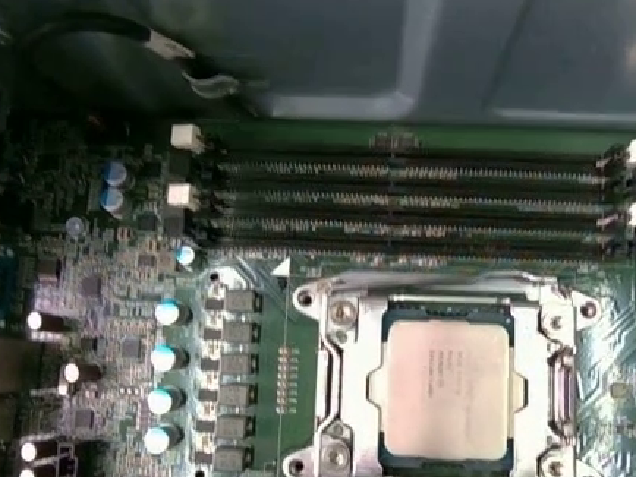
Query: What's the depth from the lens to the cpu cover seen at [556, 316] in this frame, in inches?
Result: around 7.2in
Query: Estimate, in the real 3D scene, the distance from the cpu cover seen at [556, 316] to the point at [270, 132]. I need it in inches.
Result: around 4.5in
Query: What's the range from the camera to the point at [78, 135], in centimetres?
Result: around 21.6cm
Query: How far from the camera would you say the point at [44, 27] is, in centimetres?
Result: around 15.7cm
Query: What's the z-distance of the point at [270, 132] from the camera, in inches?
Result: around 8.2in
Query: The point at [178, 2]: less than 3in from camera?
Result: no
